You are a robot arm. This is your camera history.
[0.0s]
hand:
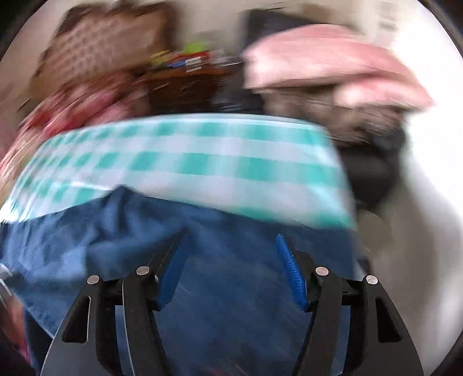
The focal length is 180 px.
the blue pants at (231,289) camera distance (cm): 16
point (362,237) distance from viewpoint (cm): 67
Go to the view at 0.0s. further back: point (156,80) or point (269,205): point (156,80)
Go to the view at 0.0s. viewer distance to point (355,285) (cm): 6
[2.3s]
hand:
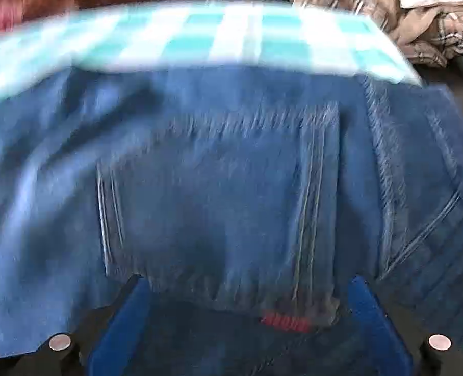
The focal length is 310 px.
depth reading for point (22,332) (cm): 12
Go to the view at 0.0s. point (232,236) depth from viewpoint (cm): 20
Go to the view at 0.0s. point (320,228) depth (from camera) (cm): 20
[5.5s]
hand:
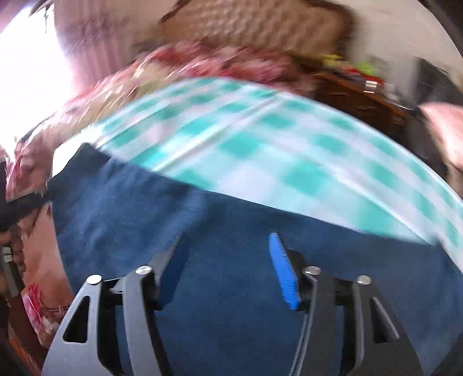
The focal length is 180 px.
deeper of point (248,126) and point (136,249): point (248,126)
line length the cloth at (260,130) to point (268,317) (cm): 28
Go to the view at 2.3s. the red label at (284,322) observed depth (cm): 12
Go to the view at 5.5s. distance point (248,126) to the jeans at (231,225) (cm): 21
